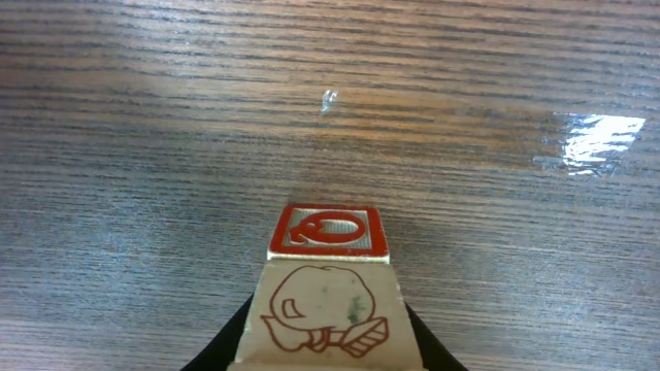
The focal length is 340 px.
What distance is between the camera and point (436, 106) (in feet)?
0.313

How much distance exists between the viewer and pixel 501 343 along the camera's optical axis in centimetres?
12.5

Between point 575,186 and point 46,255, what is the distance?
0.180 m

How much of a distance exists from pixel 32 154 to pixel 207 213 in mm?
58

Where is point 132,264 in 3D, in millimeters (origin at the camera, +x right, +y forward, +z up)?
(-69, 119, -28)

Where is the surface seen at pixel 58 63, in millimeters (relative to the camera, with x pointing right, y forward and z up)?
(-77, 95, 35)

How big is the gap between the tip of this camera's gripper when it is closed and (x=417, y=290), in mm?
40

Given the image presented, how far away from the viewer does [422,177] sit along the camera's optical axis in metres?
0.103

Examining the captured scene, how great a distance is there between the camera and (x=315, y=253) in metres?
0.081

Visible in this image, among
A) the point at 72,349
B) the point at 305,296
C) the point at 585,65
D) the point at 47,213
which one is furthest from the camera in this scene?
the point at 72,349

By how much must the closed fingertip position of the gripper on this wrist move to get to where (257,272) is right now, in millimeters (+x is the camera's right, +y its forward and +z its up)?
(-24, 23, 4)

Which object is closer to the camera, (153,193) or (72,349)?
(153,193)

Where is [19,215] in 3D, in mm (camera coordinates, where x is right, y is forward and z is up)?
(-106, 114, -11)

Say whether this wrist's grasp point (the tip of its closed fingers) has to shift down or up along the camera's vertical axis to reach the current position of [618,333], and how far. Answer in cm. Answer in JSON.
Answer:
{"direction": "down", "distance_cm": 1.9}

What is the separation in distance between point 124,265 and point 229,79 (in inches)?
3.06

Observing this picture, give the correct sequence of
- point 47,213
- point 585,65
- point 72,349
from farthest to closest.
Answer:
1. point 72,349
2. point 47,213
3. point 585,65

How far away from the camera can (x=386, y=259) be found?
80 mm

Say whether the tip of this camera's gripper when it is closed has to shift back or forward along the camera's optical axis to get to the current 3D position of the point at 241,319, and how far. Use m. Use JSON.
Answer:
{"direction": "back", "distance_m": 0.022}

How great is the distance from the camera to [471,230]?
0.357ft

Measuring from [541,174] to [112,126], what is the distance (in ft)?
0.432

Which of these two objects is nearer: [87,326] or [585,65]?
[585,65]

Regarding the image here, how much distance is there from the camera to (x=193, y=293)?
12.2 centimetres

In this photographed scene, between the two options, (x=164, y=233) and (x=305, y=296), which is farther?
(x=164, y=233)

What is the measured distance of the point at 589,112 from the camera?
9.4cm

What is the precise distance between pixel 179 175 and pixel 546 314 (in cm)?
13.6

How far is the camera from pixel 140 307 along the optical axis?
0.412 ft

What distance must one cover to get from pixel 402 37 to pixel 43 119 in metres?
0.109
